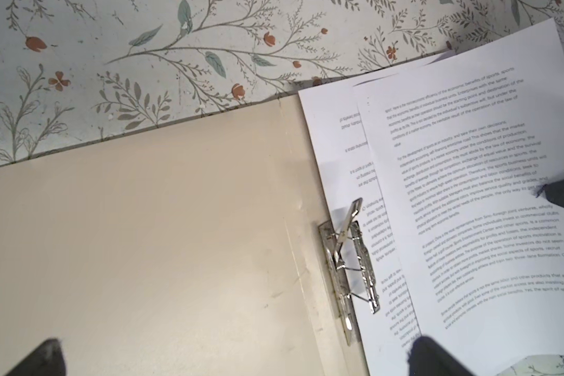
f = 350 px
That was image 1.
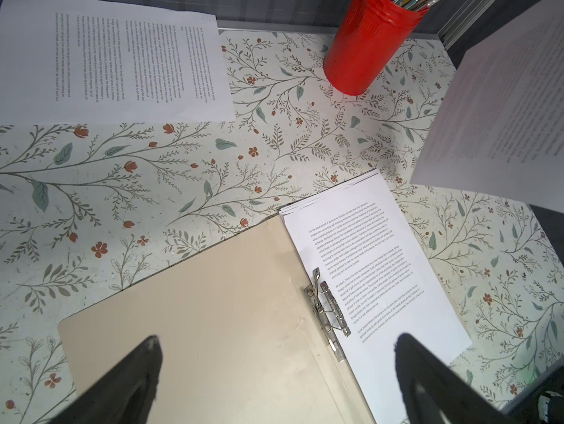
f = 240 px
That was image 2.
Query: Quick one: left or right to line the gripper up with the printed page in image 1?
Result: Right.
